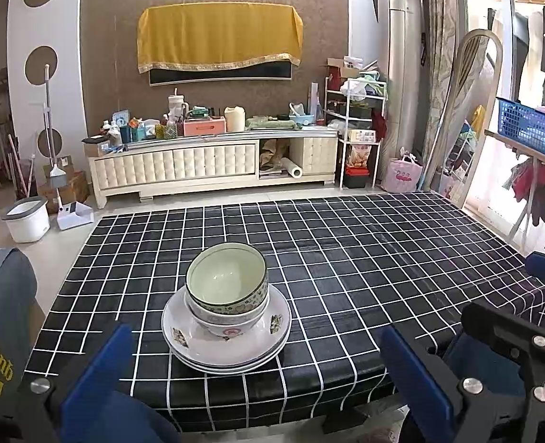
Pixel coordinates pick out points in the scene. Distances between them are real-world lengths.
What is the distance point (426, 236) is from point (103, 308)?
0.72 meters

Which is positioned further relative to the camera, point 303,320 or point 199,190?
point 199,190

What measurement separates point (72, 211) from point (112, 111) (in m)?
0.77

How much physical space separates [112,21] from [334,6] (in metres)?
1.60

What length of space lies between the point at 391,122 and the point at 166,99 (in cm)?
159.5

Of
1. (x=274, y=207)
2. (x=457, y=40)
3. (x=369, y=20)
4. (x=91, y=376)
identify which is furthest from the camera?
(x=369, y=20)

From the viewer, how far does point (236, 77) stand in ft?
5.93

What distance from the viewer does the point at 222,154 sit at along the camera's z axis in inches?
69.79

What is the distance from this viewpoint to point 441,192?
2078mm

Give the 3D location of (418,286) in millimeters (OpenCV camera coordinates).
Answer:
(280, 119, 498)

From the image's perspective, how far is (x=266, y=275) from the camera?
0.33 meters

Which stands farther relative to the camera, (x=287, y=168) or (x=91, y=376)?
(x=287, y=168)

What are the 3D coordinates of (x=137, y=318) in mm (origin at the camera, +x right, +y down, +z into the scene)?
(-211, 152, 406)

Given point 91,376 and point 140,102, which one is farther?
point 140,102

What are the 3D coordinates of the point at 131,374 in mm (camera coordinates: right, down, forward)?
(-183, 200, 313)

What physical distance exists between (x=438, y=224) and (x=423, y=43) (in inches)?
72.47

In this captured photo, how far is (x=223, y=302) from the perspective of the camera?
0.33 metres

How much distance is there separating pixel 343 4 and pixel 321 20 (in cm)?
25.7

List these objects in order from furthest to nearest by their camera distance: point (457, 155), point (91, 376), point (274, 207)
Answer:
point (457, 155)
point (274, 207)
point (91, 376)

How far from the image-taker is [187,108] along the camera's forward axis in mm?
1697

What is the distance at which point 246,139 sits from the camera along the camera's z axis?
1.77 metres

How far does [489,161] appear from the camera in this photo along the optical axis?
162.5cm

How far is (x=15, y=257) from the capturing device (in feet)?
1.81
